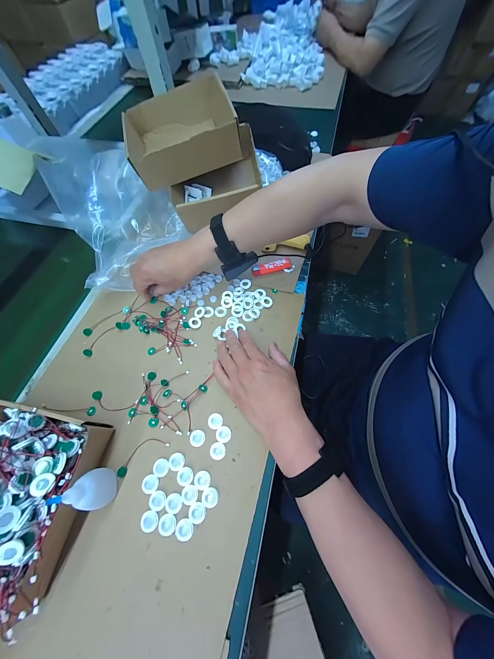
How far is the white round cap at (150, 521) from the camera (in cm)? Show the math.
Edge pixels: (149, 509), (149, 533)
Physical span ≈ 3.1 cm
Span in the image = 533 − 509 = 24 px
Focal length ≈ 220 px
Distance = focal length × physical span ÷ span in the image = 220 × 3.1 ÷ 24 = 28.4 cm
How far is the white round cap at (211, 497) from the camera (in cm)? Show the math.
Edge pixels: (209, 486), (209, 508)
Physical span ≈ 3.0 cm
Span in the image = 508 − 486 = 22 px
Distance = focal length × physical span ÷ span in the image = 220 × 3.0 ÷ 22 = 30.0 cm
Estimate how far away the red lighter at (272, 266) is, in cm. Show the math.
Edge pixels: (252, 271), (291, 262)
Physical span ≈ 8.4 cm
Span in the image = √((291 − 252)² + (271 − 262)²) = 40 px
Distance = focal length × physical span ÷ span in the image = 220 × 8.4 ÷ 40 = 46.2 cm
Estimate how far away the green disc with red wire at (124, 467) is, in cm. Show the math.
Edge pixels: (116, 474), (164, 441)
Physical span ≈ 8.7 cm
Span in the image = √((164 − 116)² + (474 − 441)²) = 58 px
Distance = focal length × physical span ÷ span in the image = 220 × 8.7 ÷ 58 = 33.0 cm
